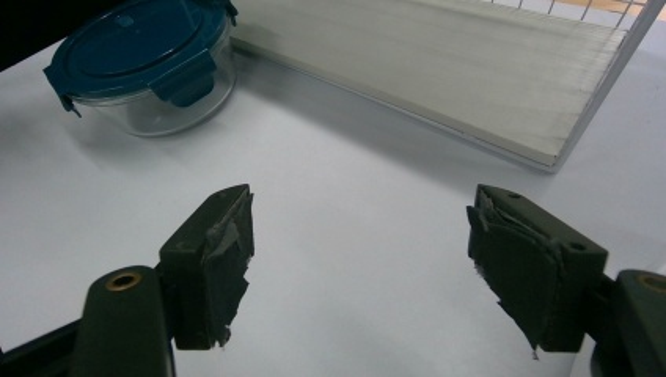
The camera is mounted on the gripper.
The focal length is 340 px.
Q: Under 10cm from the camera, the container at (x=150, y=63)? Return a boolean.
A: false
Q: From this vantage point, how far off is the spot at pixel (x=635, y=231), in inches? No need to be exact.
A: 8in
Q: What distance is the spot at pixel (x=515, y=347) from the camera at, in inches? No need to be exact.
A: 7in
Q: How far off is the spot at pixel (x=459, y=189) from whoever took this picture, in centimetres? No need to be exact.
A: 23cm
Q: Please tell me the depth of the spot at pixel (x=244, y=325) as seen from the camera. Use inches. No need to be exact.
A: 8in
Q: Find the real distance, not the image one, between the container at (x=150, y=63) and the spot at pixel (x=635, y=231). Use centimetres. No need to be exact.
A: 33cm
